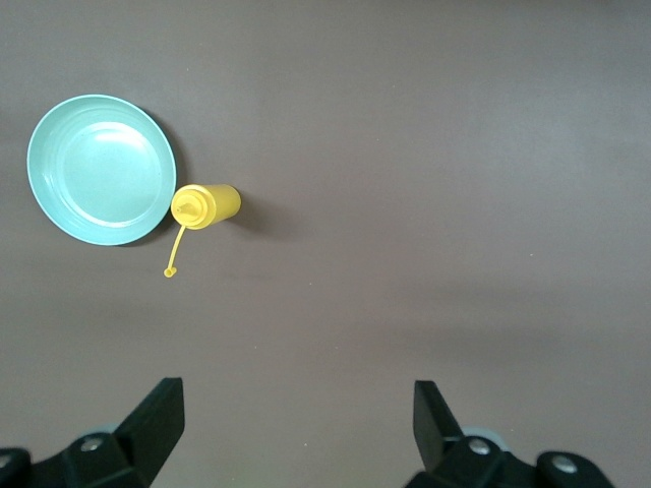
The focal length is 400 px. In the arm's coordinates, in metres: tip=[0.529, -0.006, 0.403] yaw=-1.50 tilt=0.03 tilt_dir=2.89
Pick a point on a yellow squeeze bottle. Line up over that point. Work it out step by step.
Yellow squeeze bottle: at (199, 205)
Where the gripper would land: (320, 248)
Offset right in the image ≈ -0.122 m
Offset up in the image ≈ 0.068 m
Image right, in the arm's axes = (cos(yaw), sin(yaw)) = (cos(-1.50), sin(-1.50)) = (0.071, -0.997)
Image up, in the arm's axes = (-sin(yaw), cos(yaw)) = (0.997, 0.071)
Move = offset right × image right + offset up × image up = -0.122 × (0.071, -0.997) + 0.068 × (0.997, 0.071) = (0.059, 0.126) m
Target = tip + move = (0.529, -0.006) + (0.059, 0.126) = (0.588, 0.120) m
Distance to move = √(0.059² + 0.126²) = 0.139 m
Lined up to begin with (within 0.02 m)? 0.139 ≥ 0.02, so no
